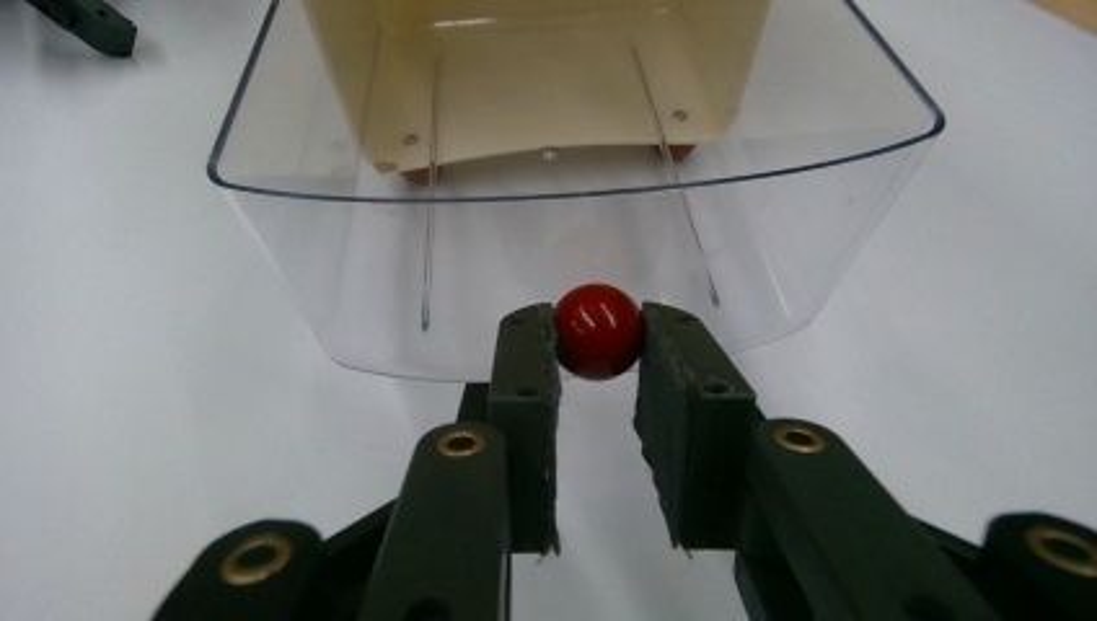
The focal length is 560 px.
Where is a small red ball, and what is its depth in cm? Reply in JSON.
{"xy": [596, 316], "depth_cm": 9.7}
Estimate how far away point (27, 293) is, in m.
0.181
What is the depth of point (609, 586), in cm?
13.2
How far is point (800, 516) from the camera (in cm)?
5.6
